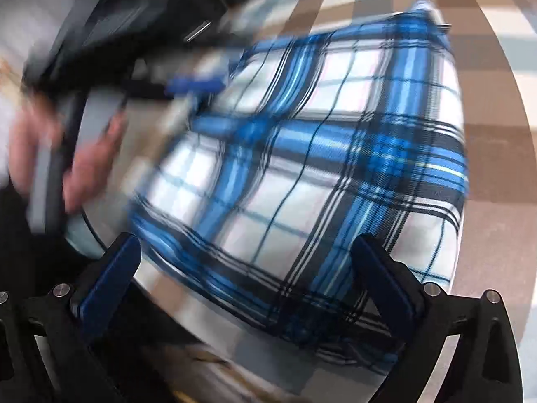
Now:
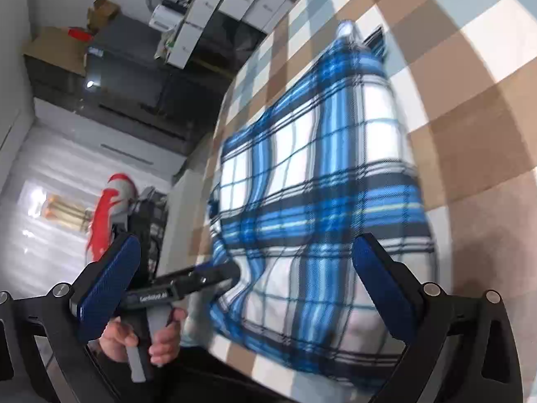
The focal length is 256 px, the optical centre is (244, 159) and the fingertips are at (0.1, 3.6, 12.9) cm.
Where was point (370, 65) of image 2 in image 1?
[448, 45]
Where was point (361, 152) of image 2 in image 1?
[432, 109]
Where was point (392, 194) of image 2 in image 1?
[456, 161]
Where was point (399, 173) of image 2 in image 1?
[462, 145]
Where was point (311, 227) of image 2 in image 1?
[355, 157]
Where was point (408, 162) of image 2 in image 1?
[464, 141]
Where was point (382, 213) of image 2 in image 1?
[444, 174]
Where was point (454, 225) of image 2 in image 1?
[467, 220]
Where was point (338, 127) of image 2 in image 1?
[412, 78]
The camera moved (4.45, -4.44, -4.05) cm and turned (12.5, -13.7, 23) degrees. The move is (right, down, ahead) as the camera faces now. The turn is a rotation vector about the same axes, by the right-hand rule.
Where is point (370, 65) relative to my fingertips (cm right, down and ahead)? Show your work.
Same point in image 1: (448, 45)
Lens distortion: too large to triangulate
Depth ≈ 15.8 cm
Right of the camera ≈ 9.0 cm
Down from the camera ≈ -6.7 cm
Offset = (right, down, depth) - fingertips = (9.0, -6.7, 15.8) - (0.1, 3.6, 12.9) = (8.9, -10.3, 2.9) cm
Between the fingers? no
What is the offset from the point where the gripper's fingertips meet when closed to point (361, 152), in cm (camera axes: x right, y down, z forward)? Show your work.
Same point in image 1: (432, 109)
Lens distortion: too large to triangulate
Depth ≈ 13.9 cm
Right of the camera ≈ 6.9 cm
Down from the camera ≈ -0.4 cm
Offset = (right, down, depth) - fingertips = (6.9, -0.4, 13.9) - (0.1, 3.6, 12.9) = (6.8, -4.0, 1.0) cm
Between the fingers? no
